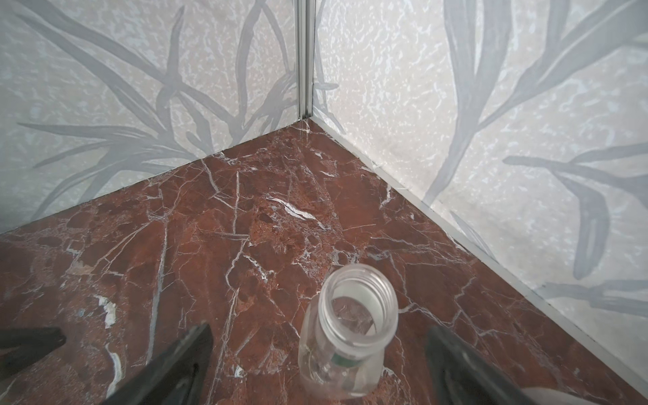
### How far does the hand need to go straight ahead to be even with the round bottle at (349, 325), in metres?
0.017 m or so.

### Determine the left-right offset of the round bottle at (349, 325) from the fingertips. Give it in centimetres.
Around 1.6 cm right.

